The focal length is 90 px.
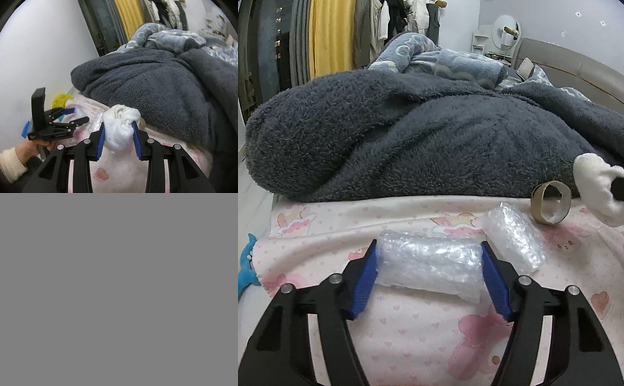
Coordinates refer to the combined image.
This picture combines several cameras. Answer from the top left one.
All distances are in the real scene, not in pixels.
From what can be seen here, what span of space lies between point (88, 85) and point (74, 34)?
5.957 ft

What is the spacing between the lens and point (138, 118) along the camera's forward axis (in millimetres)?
122

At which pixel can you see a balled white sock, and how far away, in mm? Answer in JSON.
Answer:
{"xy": [119, 130], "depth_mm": 101}

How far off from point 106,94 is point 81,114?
0.295 feet

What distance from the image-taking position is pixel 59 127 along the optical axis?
17.0cm

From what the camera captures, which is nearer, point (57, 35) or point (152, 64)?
point (152, 64)

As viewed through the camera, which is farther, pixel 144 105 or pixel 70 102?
pixel 70 102

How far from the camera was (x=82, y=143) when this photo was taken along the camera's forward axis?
0.227ft

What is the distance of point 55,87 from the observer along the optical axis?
1.072 m

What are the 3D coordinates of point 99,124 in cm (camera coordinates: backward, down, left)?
(-19.8, 5.5, 4.4)

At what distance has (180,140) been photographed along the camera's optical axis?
0.445 ft

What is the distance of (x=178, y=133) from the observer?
0.129 metres

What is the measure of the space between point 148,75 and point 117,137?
157 millimetres

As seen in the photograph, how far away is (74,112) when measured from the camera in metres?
0.255

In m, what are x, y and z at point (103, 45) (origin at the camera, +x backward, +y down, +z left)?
(-2.052, -1.421, 0.402)

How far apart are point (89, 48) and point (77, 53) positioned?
0.494m

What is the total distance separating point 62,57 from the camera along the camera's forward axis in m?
1.162

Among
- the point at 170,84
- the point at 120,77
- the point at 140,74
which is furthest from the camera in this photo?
the point at 120,77
